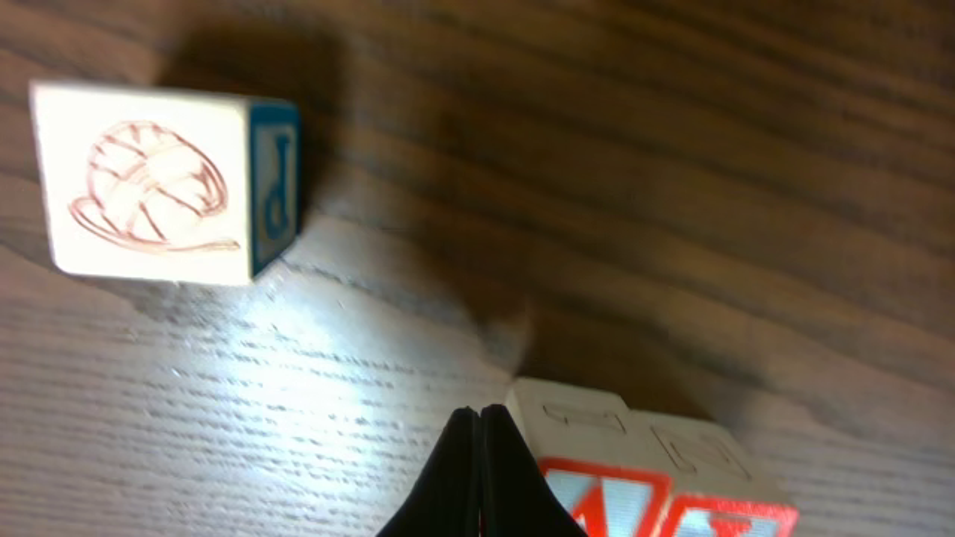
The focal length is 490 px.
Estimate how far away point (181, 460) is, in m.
0.120
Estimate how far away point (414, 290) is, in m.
0.112
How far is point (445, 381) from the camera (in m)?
0.120
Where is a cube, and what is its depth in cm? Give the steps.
Pixel: (170, 161)
Opposite edges: (156, 278), (168, 90)
Size in pixels = √((168 − 156)² + (278 − 90)²) = 188 px
Physical size ≈ 2.9 cm
Distance from the camera = focal length × physical size ÷ size in pixels = 490 × 2.9 ÷ 188 = 7.6 cm
